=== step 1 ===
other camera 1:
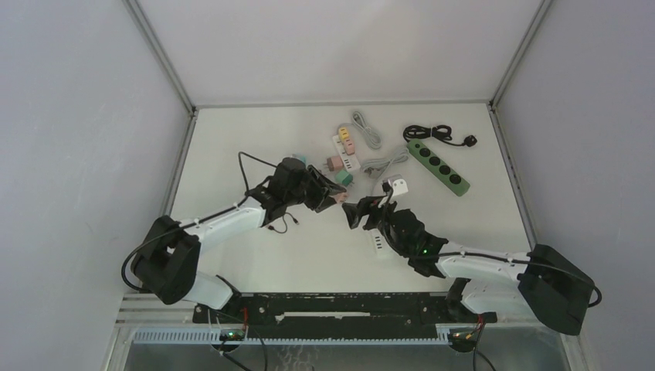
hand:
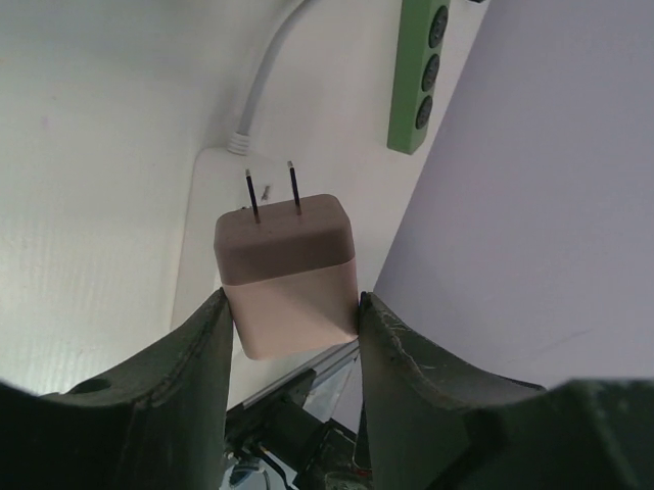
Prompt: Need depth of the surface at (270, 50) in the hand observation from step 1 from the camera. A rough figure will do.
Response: 263 millimetres

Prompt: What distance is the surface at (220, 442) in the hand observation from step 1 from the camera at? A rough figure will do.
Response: 114 millimetres

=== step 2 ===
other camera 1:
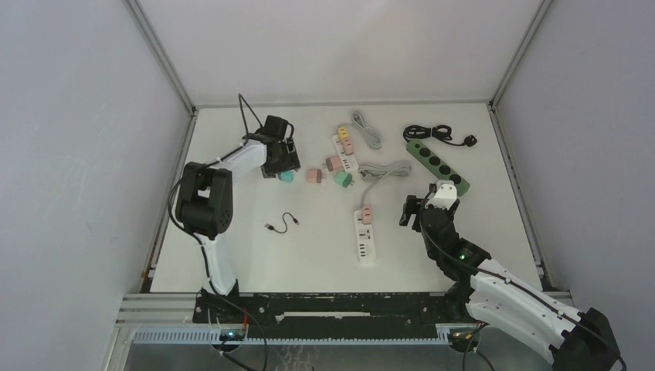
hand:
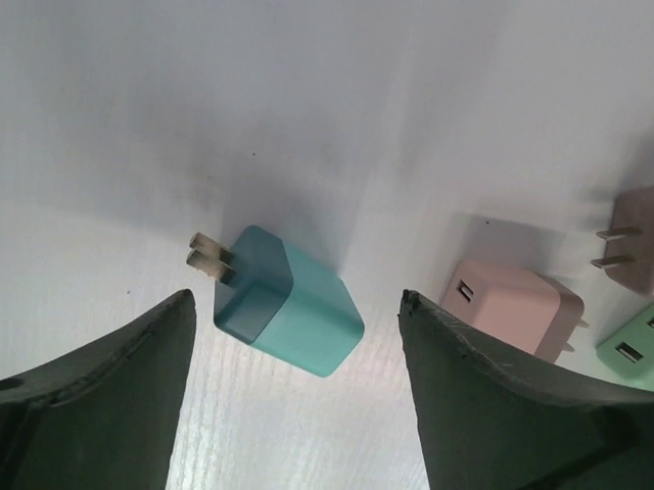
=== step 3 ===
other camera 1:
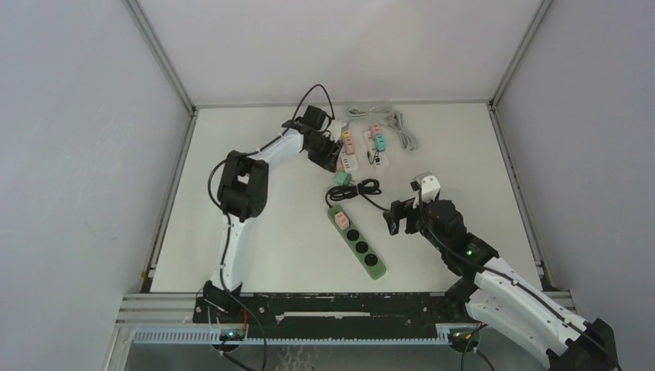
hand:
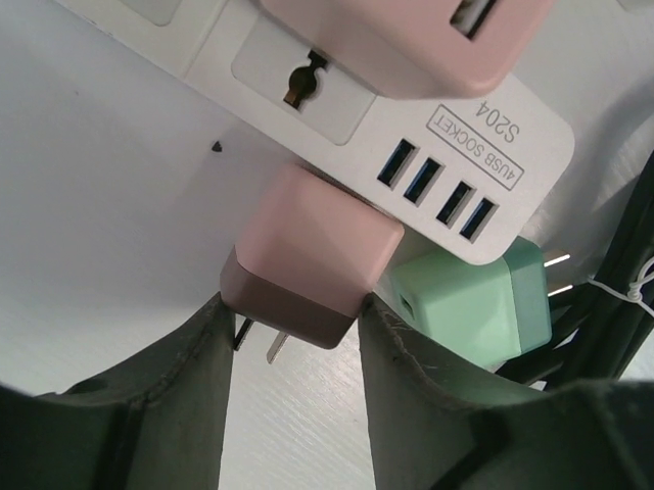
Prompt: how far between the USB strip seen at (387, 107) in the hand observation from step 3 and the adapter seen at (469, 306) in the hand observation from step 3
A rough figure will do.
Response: 70 millimetres

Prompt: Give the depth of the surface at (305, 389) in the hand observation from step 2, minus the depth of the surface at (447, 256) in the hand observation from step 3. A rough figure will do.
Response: 52 millimetres

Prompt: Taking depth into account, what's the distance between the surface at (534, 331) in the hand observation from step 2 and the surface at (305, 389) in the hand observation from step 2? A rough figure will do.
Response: 100 millimetres

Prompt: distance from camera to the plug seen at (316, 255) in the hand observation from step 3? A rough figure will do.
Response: 123 millimetres

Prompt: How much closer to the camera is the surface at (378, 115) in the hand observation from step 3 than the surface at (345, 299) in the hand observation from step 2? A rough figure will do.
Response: 49 millimetres

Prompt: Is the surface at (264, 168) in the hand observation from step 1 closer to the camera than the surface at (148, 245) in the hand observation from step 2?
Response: no

